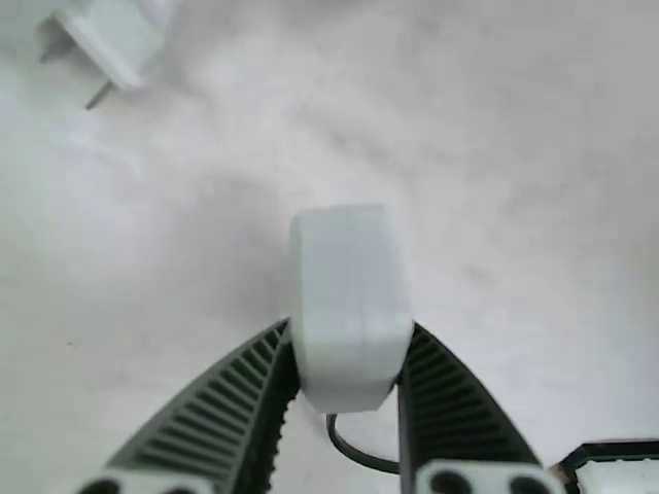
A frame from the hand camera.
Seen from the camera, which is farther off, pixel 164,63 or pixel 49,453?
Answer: pixel 49,453
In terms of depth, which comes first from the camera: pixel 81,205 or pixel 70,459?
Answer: pixel 81,205
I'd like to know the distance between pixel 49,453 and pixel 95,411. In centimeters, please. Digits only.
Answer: 2.9
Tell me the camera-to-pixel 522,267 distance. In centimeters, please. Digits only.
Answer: 15.9
